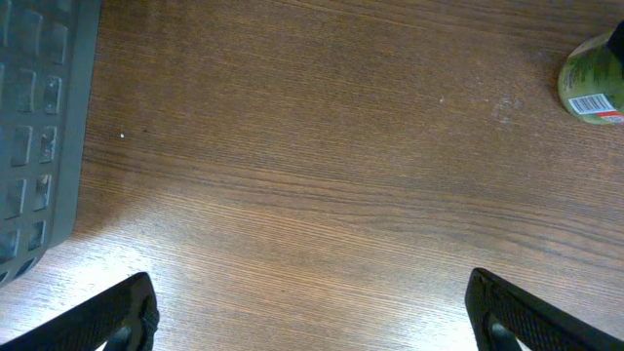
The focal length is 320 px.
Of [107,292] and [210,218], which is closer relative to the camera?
[107,292]

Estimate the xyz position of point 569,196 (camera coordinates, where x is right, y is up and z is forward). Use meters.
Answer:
(0.216, -0.017, 0.264)

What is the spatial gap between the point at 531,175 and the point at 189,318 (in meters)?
0.332

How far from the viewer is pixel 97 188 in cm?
29.0

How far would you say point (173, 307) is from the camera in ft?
0.975

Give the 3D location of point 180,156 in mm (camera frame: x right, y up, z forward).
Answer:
(-118, 18, 283)

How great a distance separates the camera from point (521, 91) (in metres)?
0.258

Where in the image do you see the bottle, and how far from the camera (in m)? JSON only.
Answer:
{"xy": [595, 82], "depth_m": 0.209}

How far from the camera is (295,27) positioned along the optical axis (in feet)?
0.871

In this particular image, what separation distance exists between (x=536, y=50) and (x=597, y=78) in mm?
62

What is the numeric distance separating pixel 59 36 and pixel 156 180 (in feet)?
0.419

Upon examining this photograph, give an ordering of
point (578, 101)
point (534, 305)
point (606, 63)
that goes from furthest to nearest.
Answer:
point (578, 101), point (606, 63), point (534, 305)

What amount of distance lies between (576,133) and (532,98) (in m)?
0.046

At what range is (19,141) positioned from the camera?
207 millimetres

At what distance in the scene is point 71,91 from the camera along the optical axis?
25.0 centimetres

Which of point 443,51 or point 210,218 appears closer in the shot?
point 443,51

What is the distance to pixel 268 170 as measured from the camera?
0.279 metres

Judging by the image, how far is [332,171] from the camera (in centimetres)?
27.5
